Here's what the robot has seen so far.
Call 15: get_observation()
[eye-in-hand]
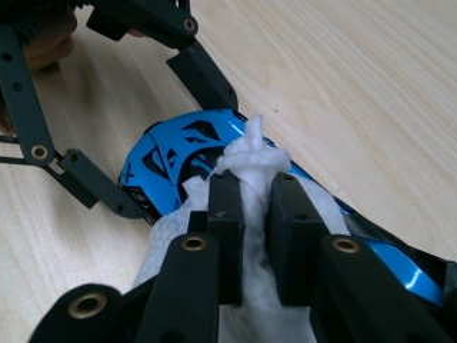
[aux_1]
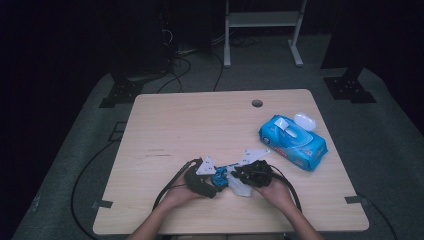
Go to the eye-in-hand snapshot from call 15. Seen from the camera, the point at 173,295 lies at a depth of 5 cm.
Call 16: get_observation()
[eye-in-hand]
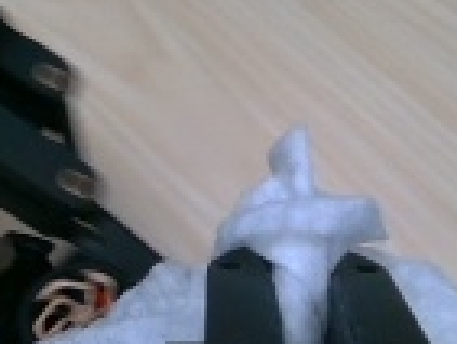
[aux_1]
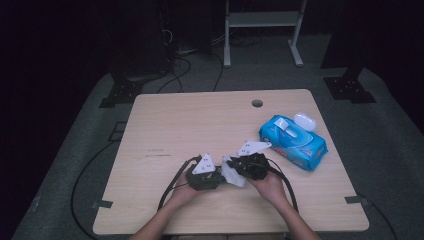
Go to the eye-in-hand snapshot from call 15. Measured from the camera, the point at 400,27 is 24 cm away.
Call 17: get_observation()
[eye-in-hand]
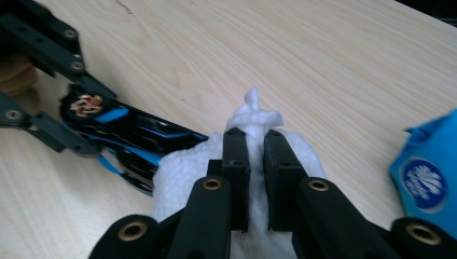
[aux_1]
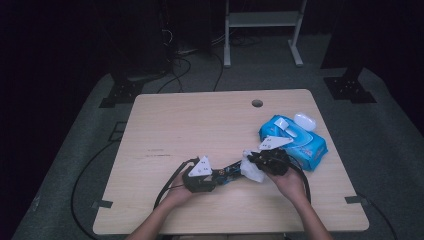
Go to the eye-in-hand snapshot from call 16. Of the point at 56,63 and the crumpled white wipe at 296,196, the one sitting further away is the point at 56,63.
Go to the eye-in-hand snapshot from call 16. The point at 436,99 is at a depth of 26 cm.
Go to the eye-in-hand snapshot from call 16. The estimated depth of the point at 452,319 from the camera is 10 cm.
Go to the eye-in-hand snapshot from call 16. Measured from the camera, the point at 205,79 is 26 cm away.
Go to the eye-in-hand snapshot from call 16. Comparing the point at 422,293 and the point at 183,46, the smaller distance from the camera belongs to the point at 422,293.
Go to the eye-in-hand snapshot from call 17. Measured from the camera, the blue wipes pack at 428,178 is 15 cm away.
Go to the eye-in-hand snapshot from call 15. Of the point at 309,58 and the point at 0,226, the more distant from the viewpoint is the point at 309,58.
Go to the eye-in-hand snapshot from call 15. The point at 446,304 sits 5 cm from the camera.
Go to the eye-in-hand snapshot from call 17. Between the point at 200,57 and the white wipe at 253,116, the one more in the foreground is the white wipe at 253,116.
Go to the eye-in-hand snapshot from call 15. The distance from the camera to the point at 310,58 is 21 cm.
